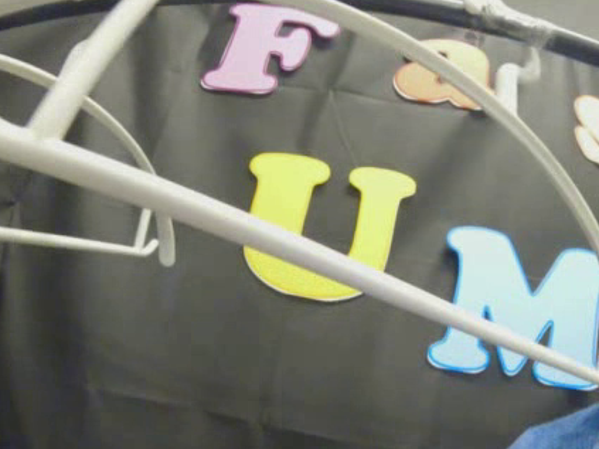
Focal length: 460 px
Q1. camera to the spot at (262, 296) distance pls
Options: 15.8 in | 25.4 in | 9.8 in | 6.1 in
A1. 25.4 in

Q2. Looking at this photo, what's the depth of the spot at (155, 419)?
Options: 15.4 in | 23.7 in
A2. 23.7 in

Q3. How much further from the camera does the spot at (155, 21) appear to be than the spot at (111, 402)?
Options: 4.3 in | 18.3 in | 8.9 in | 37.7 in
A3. 8.9 in

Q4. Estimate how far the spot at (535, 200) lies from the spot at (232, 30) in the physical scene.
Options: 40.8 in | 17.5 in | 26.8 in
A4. 26.8 in

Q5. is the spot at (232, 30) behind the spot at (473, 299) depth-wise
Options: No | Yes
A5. Yes

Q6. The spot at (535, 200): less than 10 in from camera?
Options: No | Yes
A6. No

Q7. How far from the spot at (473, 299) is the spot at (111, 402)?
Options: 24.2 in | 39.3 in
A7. 24.2 in

